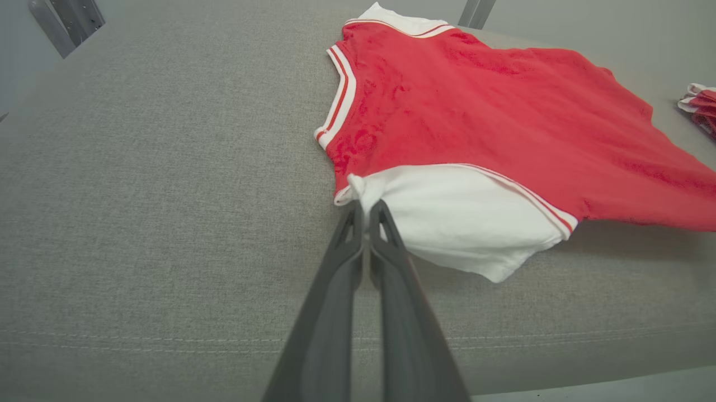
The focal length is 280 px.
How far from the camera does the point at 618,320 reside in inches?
8.35

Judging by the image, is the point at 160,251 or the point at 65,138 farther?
the point at 65,138

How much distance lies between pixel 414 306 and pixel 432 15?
2.816 ft

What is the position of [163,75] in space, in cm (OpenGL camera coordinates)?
(-19.0, 11.5, -26.3)

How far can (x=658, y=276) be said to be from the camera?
0.23 meters

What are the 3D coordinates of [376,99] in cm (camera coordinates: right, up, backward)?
(2.0, 9.2, -27.0)

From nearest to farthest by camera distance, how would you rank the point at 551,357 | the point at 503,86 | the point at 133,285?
the point at 133,285, the point at 551,357, the point at 503,86

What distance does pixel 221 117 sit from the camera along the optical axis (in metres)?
0.24

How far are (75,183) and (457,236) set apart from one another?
0.862 ft

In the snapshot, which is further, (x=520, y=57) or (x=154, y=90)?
(x=520, y=57)

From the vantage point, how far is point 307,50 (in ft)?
1.03

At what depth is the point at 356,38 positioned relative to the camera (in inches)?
12.64

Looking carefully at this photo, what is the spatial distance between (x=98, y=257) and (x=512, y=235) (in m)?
0.25

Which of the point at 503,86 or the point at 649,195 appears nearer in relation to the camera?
the point at 649,195

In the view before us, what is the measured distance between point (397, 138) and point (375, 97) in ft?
0.20

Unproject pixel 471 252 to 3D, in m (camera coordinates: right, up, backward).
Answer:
(0.060, -0.032, -0.144)

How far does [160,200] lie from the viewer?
19.5cm

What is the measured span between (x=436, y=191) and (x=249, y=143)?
0.535 ft

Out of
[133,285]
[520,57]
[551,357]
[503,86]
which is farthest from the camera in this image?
[520,57]

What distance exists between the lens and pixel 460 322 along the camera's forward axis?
0.634 feet

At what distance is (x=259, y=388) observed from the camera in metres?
0.17

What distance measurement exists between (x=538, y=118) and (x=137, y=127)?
0.39 metres

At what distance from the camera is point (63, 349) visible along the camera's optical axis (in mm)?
156
